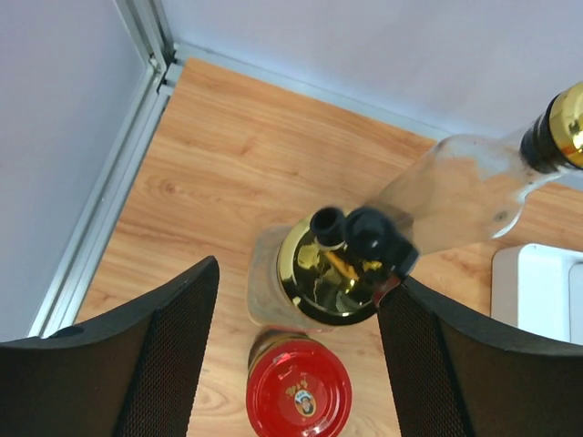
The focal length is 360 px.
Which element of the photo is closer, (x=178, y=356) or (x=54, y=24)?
(x=178, y=356)

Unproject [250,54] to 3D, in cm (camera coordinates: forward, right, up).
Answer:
(40.6, -5.5, 19.2)

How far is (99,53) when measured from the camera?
13.10 inches

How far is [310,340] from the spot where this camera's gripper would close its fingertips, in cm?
9.9

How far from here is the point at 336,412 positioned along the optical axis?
0.216 m

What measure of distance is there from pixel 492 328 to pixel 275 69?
404mm

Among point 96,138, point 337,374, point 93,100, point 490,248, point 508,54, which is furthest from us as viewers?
point 490,248

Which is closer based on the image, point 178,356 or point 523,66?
point 178,356

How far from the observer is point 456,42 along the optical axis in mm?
307

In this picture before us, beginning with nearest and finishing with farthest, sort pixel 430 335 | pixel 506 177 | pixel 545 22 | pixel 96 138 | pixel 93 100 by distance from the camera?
pixel 430 335 → pixel 506 177 → pixel 545 22 → pixel 93 100 → pixel 96 138

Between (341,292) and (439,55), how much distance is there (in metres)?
0.311

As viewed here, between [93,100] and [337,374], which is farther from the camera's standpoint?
[93,100]

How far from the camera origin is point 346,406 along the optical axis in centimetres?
21.9

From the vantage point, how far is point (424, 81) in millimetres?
367

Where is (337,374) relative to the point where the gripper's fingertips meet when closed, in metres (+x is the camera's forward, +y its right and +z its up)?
(0.071, 0.026, -0.075)

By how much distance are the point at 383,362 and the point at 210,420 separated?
0.176m

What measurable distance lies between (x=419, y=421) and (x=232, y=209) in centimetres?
30.2

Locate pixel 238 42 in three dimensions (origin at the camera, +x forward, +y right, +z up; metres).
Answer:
(0.393, -0.066, 0.199)

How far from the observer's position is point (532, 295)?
388 millimetres

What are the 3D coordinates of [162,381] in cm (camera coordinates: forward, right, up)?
(8.9, -3.4, -4.1)

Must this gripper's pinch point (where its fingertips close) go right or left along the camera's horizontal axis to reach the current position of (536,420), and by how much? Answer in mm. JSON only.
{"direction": "right", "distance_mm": 37}

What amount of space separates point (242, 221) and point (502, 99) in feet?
0.961

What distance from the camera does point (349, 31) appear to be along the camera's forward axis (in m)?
0.331

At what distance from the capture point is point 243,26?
366mm

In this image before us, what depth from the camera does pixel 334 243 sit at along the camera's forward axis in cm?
7.5

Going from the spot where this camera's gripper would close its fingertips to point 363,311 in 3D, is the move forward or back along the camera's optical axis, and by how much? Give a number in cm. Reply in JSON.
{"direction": "back", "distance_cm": 4.9}

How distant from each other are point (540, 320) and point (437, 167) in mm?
290
